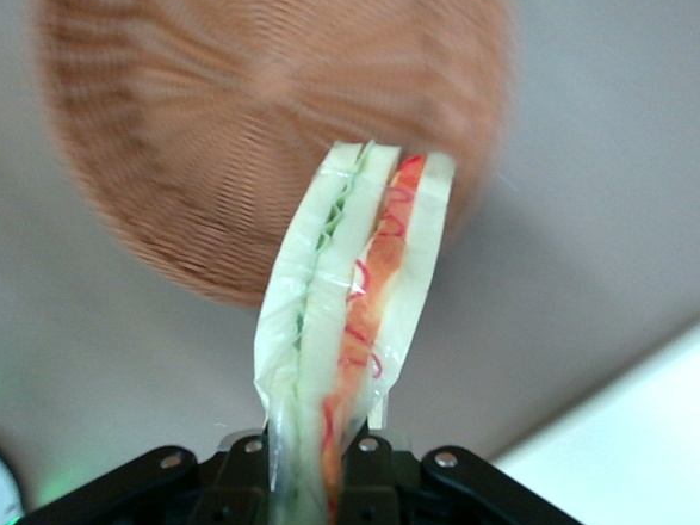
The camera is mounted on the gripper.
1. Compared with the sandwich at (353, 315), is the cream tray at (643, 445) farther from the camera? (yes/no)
yes
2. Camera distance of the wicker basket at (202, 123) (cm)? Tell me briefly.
33.2 cm, roughly.
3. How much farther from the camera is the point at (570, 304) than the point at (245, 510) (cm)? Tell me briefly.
22.6 cm behind.
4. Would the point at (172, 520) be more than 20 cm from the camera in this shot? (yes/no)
no
